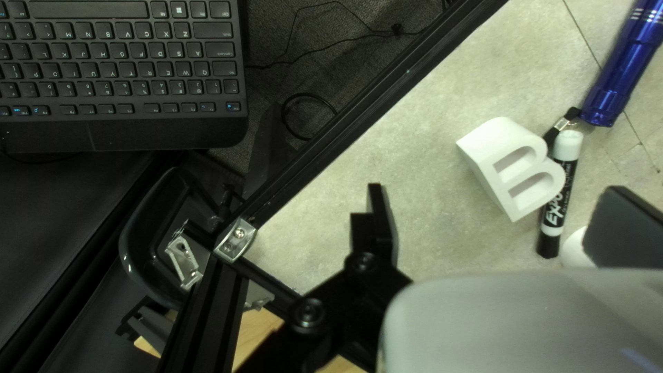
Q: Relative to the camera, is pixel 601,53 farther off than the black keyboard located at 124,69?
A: no
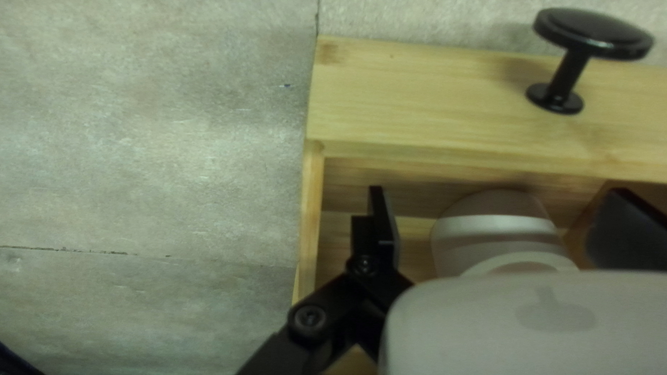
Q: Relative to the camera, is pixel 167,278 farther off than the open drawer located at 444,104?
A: yes
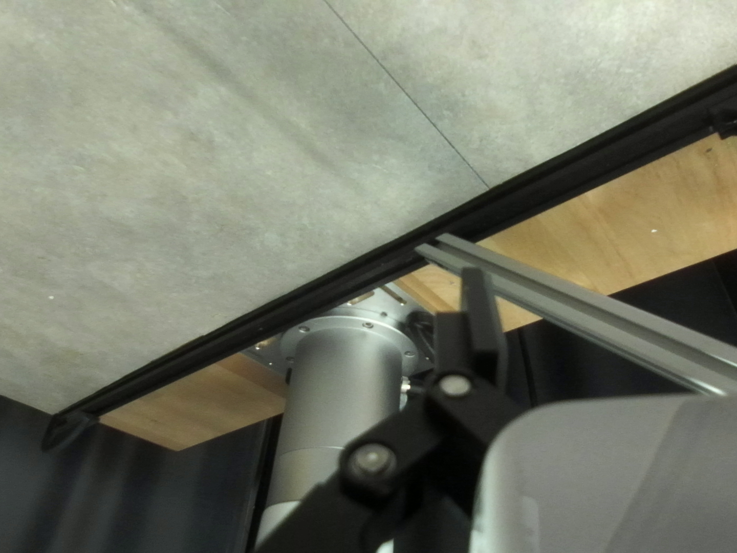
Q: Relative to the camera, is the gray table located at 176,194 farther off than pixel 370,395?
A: no
